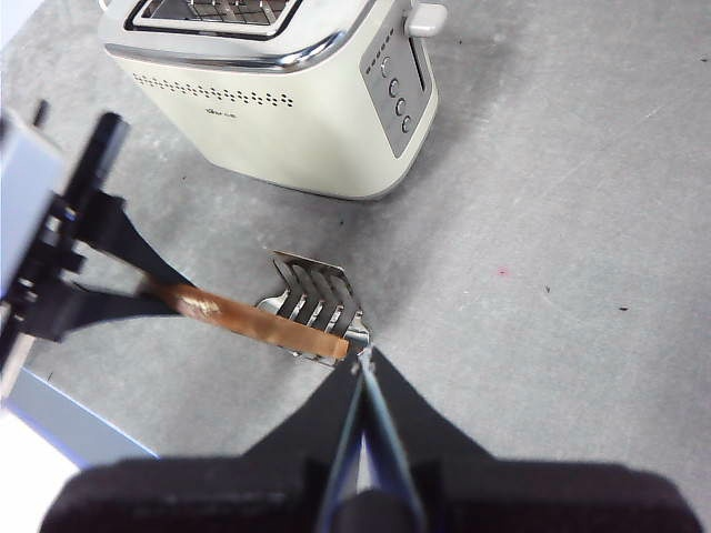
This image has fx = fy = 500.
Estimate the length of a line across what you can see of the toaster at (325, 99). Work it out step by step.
Actual size ~ 25.2 cm
Edge pixels: (151, 99), (437, 99)
Apparent size = 437 - 151 = 286 px
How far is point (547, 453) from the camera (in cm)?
33.6
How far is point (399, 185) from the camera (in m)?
0.47
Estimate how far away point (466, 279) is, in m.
0.41
